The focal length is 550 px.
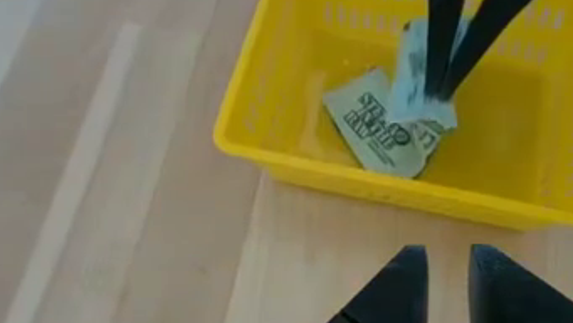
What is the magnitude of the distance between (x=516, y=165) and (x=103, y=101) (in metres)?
0.21

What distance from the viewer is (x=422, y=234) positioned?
0.810ft

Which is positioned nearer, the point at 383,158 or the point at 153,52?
the point at 383,158

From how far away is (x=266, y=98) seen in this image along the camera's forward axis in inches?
9.73

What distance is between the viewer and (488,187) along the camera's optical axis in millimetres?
250

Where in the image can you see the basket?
(341,162)

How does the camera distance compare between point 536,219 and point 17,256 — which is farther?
point 17,256

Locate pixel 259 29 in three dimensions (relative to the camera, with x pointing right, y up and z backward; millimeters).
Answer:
(-10, 55, -233)

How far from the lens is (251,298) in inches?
9.66

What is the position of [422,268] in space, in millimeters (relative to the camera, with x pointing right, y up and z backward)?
(23, -18, -91)

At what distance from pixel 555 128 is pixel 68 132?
23.8cm

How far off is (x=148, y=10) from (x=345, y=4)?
11.1 centimetres

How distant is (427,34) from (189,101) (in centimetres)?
13.2

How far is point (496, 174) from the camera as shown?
0.826 feet

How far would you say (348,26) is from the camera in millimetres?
284

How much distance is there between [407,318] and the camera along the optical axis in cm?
7.1

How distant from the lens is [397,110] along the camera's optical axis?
0.23 m
